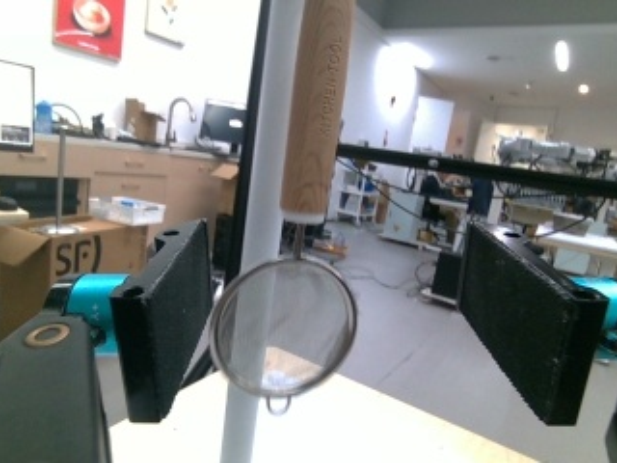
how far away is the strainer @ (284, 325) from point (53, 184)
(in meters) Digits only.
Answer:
2.548
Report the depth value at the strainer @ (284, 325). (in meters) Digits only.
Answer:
0.185
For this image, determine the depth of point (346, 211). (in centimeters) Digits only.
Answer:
560.8
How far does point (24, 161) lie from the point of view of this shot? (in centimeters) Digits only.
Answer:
214.3
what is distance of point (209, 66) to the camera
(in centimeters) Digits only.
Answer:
366.9
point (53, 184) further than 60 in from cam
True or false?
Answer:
True.
